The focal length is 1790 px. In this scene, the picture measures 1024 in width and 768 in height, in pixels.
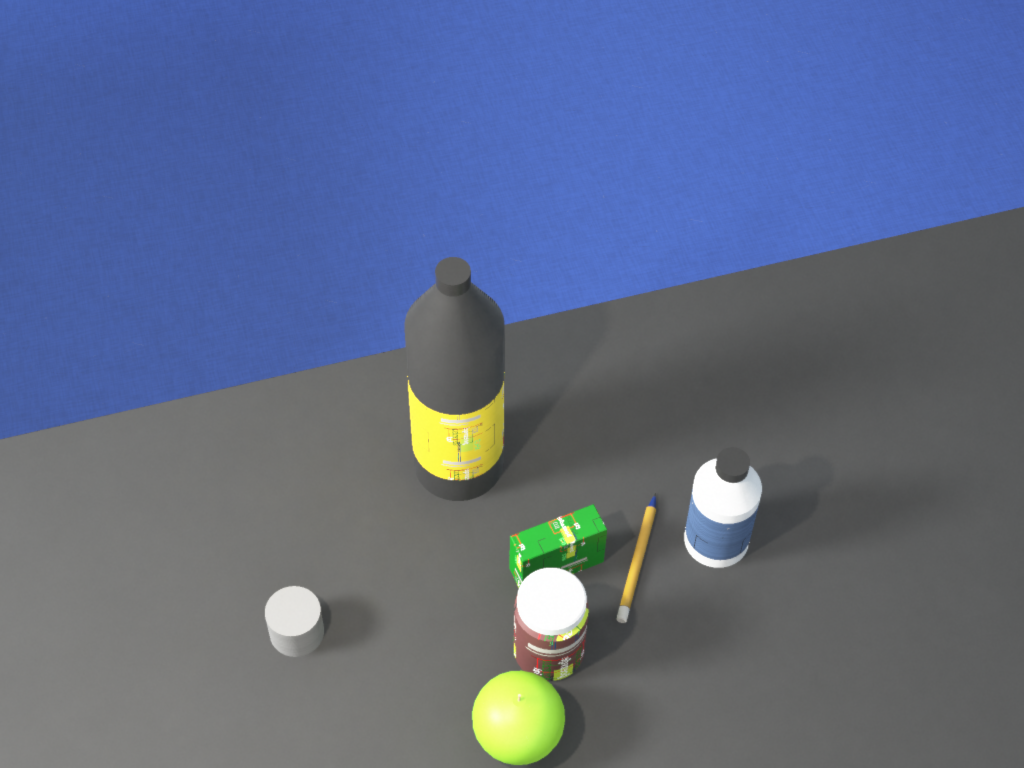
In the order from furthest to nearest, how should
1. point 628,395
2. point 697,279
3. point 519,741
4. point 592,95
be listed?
1. point 592,95
2. point 697,279
3. point 628,395
4. point 519,741

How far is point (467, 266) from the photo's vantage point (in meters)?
1.502

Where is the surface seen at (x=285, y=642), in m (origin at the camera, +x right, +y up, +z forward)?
(-0.205, -0.234, 1.618)

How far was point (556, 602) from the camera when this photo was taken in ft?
5.099

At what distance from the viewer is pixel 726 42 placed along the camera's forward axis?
307.1 centimetres

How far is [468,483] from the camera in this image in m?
1.709

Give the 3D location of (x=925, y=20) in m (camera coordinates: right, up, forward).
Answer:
(0.719, 0.632, 3.104)

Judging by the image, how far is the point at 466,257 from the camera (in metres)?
2.808

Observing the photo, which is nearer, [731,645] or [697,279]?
[731,645]

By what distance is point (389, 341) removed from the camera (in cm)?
271.8

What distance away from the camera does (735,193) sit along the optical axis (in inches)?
113.58

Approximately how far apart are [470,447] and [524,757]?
29.1 cm

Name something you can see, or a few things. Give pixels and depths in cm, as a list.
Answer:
- pen (637, 561): 168.9 cm
- box (559, 544): 163.5 cm

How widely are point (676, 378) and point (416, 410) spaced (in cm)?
31.5

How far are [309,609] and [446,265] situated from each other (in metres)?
0.351

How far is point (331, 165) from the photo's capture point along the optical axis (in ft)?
9.547

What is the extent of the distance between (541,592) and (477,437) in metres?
0.168

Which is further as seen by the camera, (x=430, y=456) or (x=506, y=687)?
(x=430, y=456)
